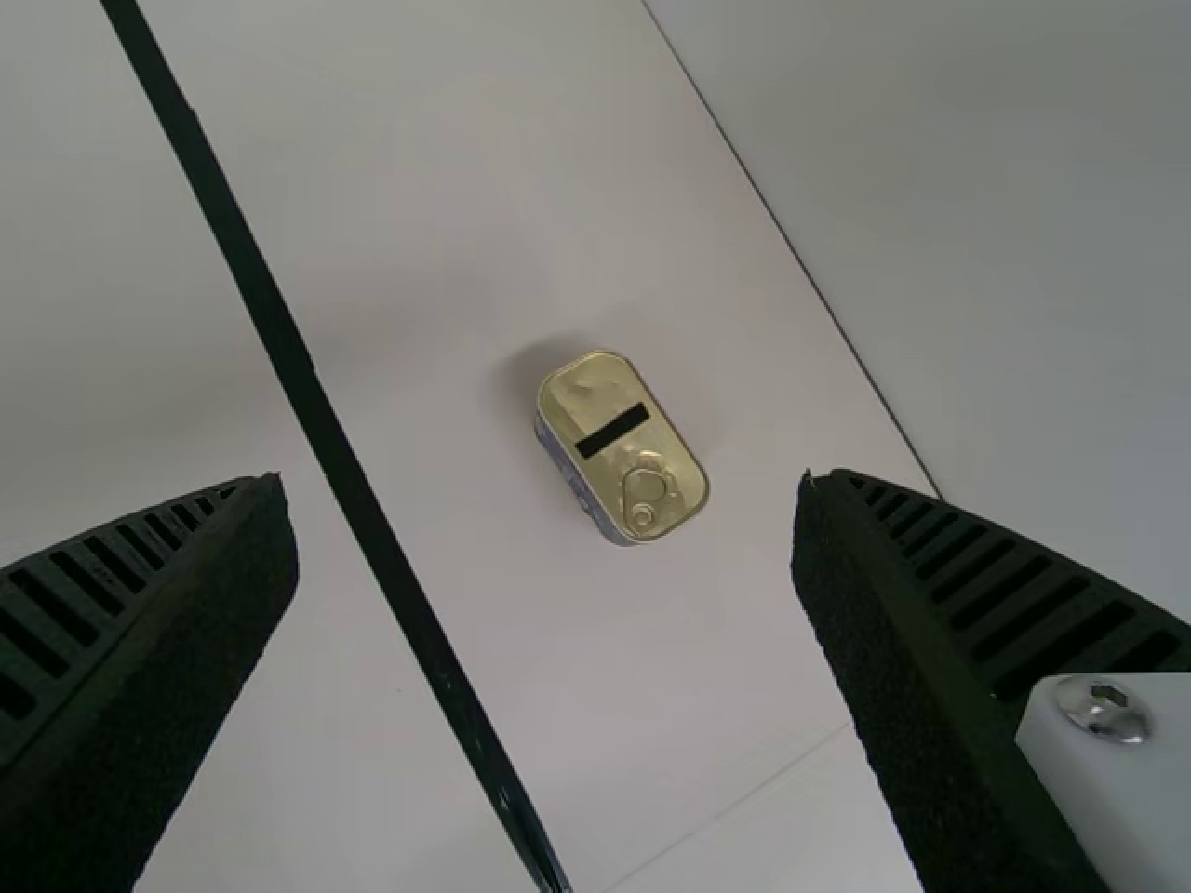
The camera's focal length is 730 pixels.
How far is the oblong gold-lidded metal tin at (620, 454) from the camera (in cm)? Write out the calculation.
Real size: about 10.0 cm
Opposite edges: (562, 367), (671, 530)
Size in the image = sqrt((671 - 562)^2 + (530 - 367)^2) = 196 px
Distance from the camera = focal length * real size / size in the image = 730 * 10.0 / 196 = 37.2 cm
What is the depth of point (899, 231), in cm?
40.2
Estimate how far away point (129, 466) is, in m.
0.37
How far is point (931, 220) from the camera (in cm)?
38.1
